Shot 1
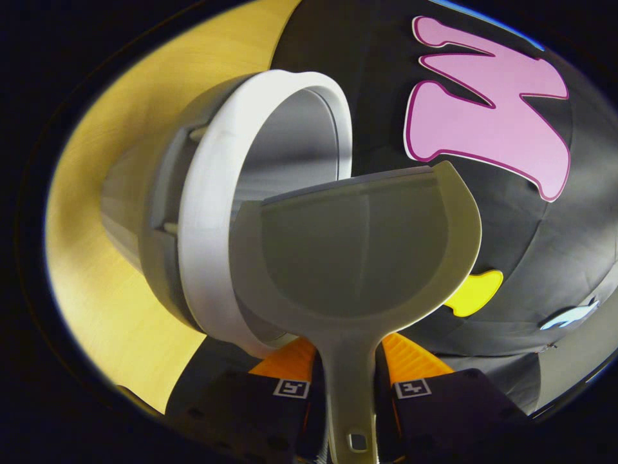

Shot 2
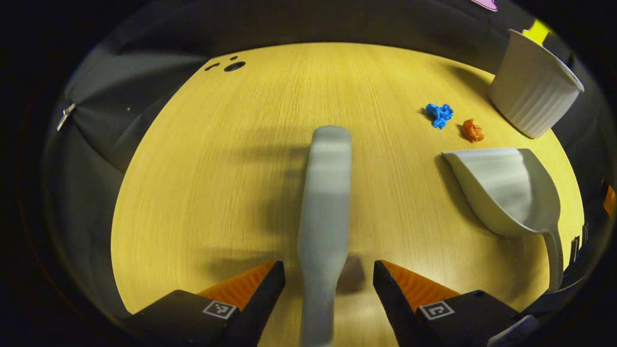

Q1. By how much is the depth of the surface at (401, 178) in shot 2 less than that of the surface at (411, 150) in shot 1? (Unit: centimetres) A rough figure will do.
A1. 6 cm.

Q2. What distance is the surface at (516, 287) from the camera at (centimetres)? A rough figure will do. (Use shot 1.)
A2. 23 cm.

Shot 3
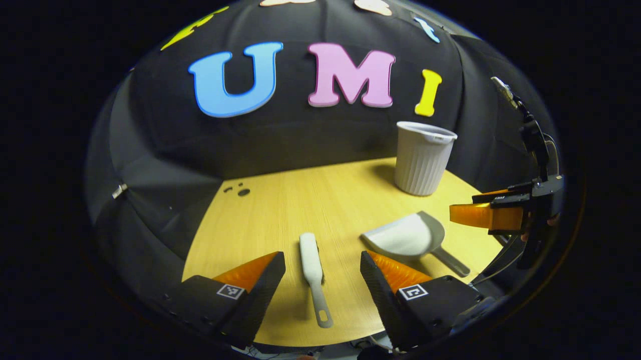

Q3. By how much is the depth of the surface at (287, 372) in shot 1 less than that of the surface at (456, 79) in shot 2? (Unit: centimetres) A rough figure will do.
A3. 22 cm.

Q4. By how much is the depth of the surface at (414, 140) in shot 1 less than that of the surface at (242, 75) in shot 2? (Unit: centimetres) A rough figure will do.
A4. 9 cm.

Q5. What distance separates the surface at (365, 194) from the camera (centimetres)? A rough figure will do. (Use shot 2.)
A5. 19 cm.

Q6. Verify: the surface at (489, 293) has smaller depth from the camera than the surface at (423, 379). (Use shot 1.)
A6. No.

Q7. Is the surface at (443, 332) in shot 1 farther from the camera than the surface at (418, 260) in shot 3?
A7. Yes.

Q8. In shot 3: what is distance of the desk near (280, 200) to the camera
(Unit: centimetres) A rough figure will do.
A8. 49 cm.

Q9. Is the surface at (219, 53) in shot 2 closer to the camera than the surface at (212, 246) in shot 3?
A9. No.

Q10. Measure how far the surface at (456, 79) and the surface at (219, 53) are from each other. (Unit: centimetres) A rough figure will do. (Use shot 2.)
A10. 64 cm.

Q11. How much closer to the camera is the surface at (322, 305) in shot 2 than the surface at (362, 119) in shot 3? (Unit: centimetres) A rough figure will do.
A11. 41 cm.

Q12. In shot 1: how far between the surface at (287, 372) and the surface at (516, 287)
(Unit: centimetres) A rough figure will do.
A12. 44 cm.

